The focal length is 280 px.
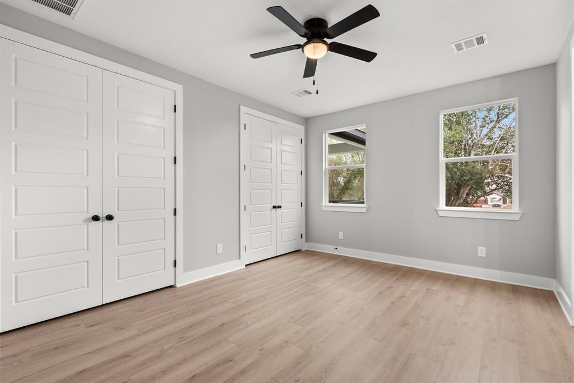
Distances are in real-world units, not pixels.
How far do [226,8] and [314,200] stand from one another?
396cm

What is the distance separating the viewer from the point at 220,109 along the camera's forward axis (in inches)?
164

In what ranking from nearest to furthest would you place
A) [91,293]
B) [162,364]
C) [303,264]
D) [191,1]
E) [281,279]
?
[162,364] → [191,1] → [91,293] → [281,279] → [303,264]

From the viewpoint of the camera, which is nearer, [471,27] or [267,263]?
[471,27]

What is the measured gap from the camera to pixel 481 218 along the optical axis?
388cm

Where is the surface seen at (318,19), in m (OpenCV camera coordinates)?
(0.29, -1.55, 2.52)

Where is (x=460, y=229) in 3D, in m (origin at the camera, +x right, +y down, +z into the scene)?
(2.52, 0.56, 4.04)

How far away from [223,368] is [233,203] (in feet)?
8.77

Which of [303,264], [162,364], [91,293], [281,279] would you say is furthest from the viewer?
[303,264]

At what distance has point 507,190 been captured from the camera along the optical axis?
3.76 meters

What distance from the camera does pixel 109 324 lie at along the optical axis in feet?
8.41

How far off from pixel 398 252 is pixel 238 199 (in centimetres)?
278

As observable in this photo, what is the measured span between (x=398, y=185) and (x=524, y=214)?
1652mm

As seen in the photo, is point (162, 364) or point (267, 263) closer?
point (162, 364)

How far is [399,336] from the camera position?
92.5 inches

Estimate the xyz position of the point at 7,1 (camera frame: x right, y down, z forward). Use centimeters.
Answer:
(-237, -160, 235)

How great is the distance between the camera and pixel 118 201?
3074 millimetres

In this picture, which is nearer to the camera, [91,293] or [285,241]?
[91,293]

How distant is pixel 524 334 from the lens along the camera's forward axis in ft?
7.80

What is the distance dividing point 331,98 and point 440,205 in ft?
7.93

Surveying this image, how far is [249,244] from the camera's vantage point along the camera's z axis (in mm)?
4629

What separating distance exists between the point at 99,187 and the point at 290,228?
3383 millimetres

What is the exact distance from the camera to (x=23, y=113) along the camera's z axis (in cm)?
246
